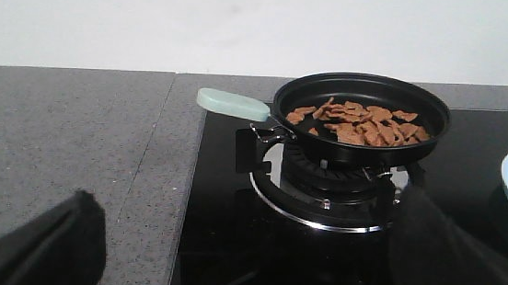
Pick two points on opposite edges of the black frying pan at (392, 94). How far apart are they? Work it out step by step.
Real span ≈ 16.1 cm
Edges: (275, 119), (449, 119)
Span in pixels = 449 - 275 = 174 px
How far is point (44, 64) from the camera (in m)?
0.693
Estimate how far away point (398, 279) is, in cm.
10.3
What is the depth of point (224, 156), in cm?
49.8
